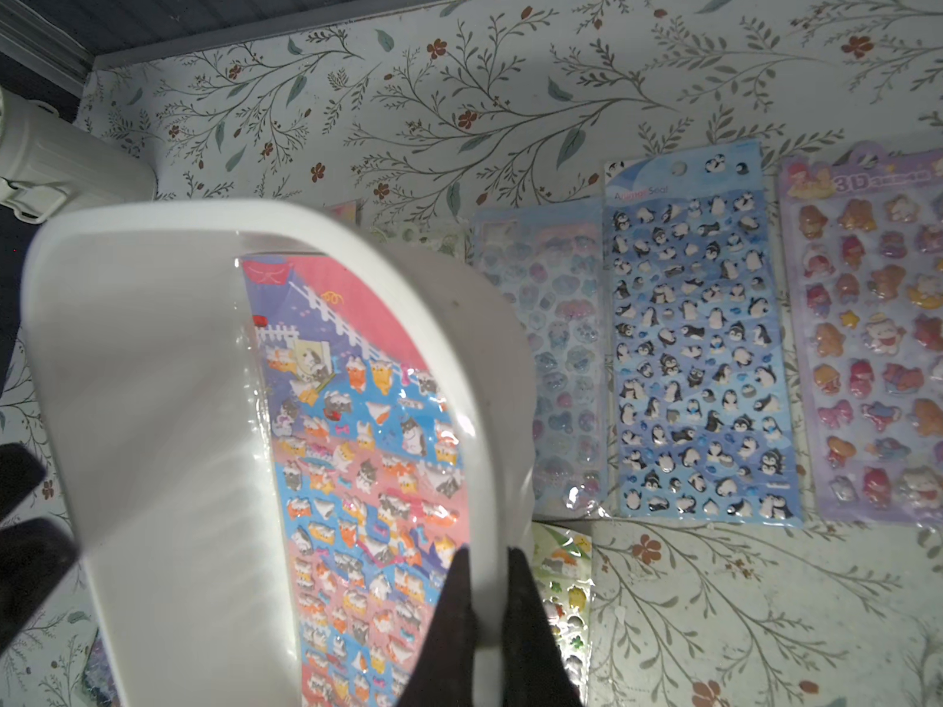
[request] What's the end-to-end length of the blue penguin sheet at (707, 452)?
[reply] I'd put the blue penguin sheet at (707, 452) at 0.218 meters.
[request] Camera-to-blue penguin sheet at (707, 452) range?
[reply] I'd say 0.237 meters.
